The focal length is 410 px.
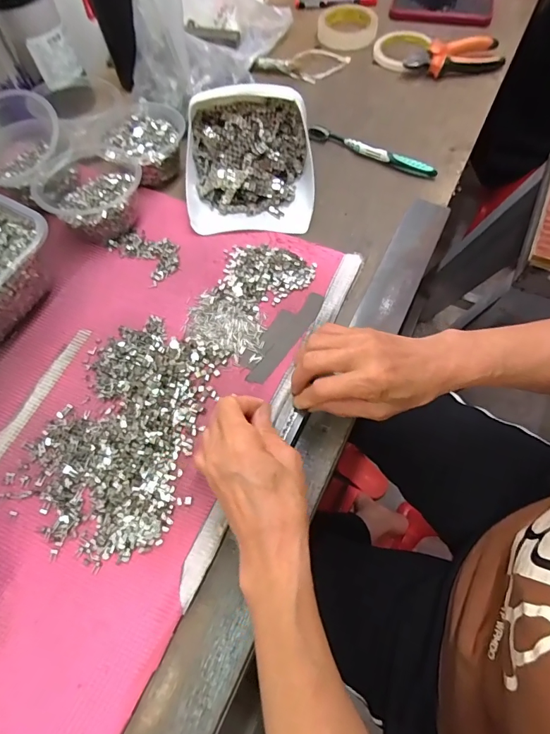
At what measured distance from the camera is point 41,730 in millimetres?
288

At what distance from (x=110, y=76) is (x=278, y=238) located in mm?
462

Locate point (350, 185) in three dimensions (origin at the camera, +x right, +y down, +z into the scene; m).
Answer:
(0.100, -0.238, 0.533)

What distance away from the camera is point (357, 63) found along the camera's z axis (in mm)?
651

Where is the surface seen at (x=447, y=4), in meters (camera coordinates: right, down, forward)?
(0.301, -0.632, 0.708)

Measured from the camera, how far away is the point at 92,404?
1.312 feet

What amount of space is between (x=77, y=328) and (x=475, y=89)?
65.3 cm

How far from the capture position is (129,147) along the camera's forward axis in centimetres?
50.5

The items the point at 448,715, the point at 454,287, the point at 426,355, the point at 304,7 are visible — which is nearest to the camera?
the point at 426,355

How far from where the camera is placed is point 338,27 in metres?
0.695

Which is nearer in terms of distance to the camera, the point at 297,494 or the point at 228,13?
the point at 297,494

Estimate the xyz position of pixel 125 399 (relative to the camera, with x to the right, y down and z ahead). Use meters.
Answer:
(-0.145, 0.031, 0.395)

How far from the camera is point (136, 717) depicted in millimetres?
299

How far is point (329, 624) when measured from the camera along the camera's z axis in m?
0.490

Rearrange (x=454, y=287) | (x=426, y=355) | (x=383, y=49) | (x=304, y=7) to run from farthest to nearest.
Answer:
(x=454, y=287), (x=304, y=7), (x=383, y=49), (x=426, y=355)

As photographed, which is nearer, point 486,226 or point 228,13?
point 228,13

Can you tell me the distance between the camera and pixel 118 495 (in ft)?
1.151

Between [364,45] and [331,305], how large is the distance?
0.528 m

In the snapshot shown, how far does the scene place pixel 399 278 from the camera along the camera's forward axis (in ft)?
1.481

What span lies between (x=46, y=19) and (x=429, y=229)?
560 millimetres

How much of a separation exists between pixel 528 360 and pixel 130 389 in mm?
359

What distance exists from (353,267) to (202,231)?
0.187 metres

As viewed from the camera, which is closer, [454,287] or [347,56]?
[347,56]
